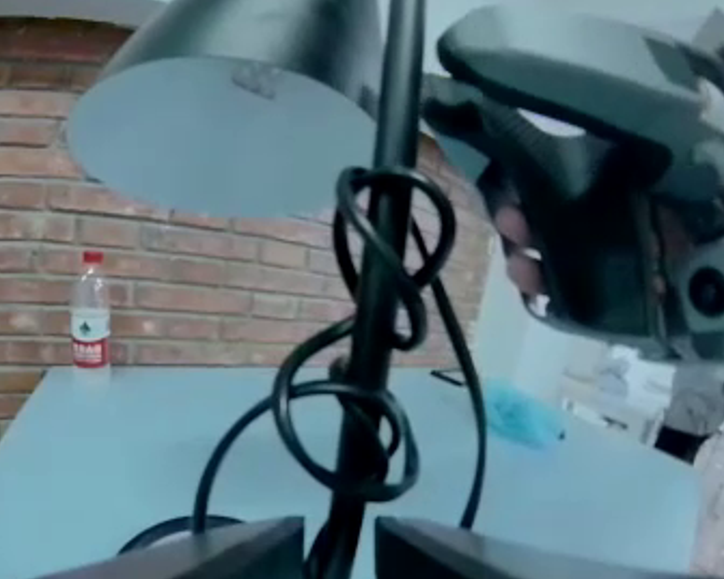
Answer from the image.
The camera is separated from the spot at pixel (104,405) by 15.3 in.
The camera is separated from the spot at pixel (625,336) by 4.4 in.
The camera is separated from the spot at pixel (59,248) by 18.5 in.
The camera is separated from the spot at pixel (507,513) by 13.2 in.
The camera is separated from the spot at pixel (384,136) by 4.0 in.
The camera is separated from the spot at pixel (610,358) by 50.7 in.
